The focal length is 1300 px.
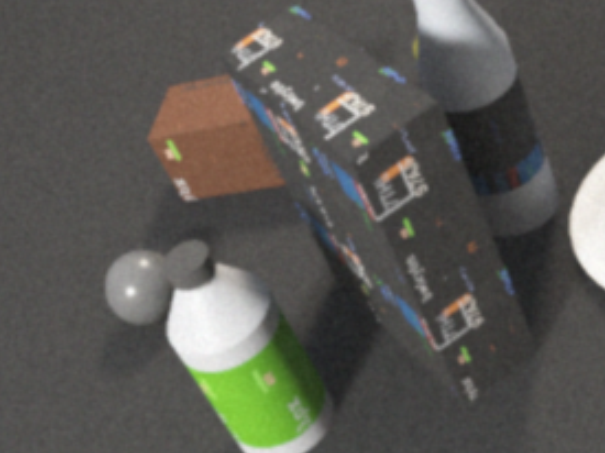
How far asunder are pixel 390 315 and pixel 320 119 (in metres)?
0.178

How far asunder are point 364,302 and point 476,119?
15.1cm

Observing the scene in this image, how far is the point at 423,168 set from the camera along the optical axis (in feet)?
2.342

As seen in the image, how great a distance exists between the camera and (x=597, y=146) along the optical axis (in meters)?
0.947

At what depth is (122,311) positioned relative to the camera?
963 mm

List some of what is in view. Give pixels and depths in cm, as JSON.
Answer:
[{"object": "bottle", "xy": [476, 86], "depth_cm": 83.0}, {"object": "box", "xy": [383, 196], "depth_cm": 71.0}]

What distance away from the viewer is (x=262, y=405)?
0.806 m

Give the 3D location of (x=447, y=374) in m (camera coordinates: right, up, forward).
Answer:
(0.090, -0.092, 0.807)

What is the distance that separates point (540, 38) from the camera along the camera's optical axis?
106.5 cm

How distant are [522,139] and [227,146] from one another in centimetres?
26.5

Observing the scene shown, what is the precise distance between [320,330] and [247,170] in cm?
18.8

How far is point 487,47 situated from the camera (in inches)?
32.43

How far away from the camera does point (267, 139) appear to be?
851 mm

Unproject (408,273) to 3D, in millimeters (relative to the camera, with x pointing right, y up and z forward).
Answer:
(60, -27, 744)

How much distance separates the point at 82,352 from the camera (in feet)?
3.275
